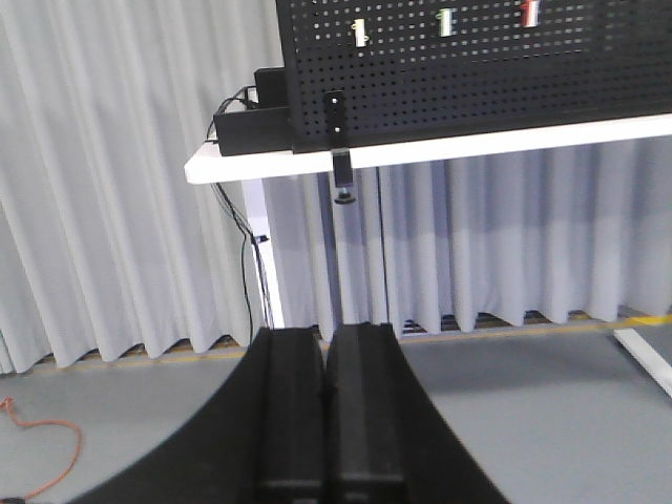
[request] Where along the depth axis is pixel (193,54), counting from the camera?
[reply] ~1.47 metres
[request] Check whether pixel (62,320) lies at a greater depth than pixel (429,413). Write 1 for yes and 0 for no.
[reply] 1
[request] How far away from the viewer does pixel (86,392) sit?
[reply] ~1.66 metres
[request] I need to know if pixel (332,28) is closer than 1.9 metres to the camera. Write 1 for yes and 0 for no.
[reply] 1
[request] how far away is pixel (111,320) from the camera in this shot
[reply] ~1.76 metres
[request] Need depth of pixel (623,478) from the camera.
[reply] ~1.17 metres
[request] Measure the straight-line distance from pixel (111,320) to pixel (193,54).
[reply] ~0.93 metres
